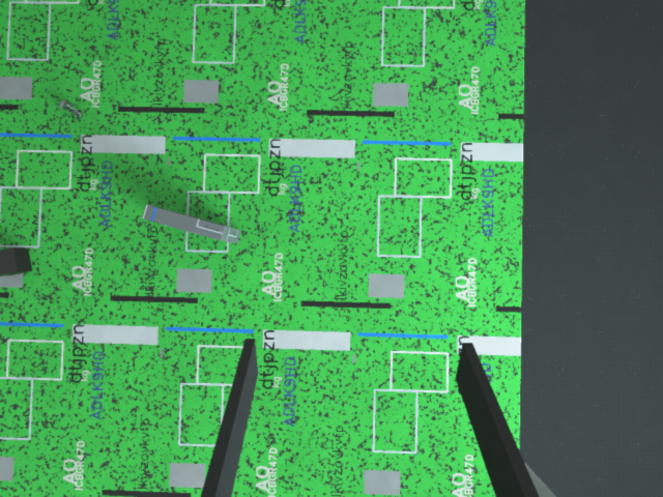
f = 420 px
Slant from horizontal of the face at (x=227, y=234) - 89 degrees
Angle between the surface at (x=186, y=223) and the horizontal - 0 degrees
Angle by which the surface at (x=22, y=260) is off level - 90 degrees
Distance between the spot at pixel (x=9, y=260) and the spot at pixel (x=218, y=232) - 0.247 meters
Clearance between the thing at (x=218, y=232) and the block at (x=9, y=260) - 0.164 meters
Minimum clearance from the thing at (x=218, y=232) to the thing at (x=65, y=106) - 0.150 meters
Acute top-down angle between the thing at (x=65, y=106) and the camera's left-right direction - 37 degrees
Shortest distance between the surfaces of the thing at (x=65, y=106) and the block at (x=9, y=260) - 0.160 meters
